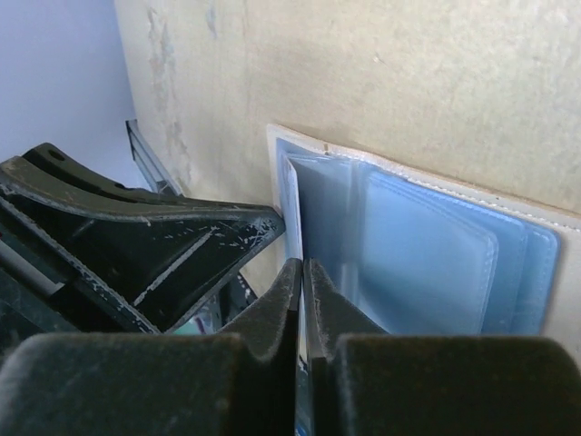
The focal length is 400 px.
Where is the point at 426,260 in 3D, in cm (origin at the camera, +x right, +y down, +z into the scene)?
(4.3, 1.3, 12.3)

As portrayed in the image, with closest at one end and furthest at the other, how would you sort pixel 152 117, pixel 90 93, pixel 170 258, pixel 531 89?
pixel 531 89 < pixel 170 258 < pixel 152 117 < pixel 90 93

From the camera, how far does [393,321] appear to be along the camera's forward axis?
0.478 ft

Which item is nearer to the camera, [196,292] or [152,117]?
[196,292]

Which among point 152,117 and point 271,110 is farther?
point 152,117

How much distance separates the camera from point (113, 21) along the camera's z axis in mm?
526

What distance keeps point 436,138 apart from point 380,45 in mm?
35

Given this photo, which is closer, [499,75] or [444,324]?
[499,75]

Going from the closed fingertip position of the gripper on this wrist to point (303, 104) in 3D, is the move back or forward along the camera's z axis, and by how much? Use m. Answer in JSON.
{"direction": "forward", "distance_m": 0.020}

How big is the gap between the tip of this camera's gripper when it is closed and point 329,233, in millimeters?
26

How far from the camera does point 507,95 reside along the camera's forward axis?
9.0 cm

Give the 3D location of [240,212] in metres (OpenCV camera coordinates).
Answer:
(-0.024, -0.003, 0.191)

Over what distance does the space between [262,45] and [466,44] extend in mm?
115

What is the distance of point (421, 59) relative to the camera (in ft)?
0.36

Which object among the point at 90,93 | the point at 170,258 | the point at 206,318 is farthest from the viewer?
the point at 90,93

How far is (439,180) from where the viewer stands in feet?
0.37

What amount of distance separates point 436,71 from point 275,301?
0.246 feet

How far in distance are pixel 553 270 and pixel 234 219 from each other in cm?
13.5

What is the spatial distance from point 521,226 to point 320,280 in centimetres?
5.5

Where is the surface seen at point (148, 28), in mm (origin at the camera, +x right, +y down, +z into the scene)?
(-132, -176, 373)

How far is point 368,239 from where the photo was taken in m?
0.15

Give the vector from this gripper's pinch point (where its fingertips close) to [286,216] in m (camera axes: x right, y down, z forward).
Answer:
(-0.007, -0.018, 0.049)

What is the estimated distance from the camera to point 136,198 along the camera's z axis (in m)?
0.19

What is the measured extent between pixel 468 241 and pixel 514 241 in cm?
1.3

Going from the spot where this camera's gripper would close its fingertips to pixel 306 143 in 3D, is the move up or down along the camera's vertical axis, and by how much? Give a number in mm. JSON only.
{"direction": "up", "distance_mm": 50}

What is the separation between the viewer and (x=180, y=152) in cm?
38.5

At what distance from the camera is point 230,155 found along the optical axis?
0.874 ft
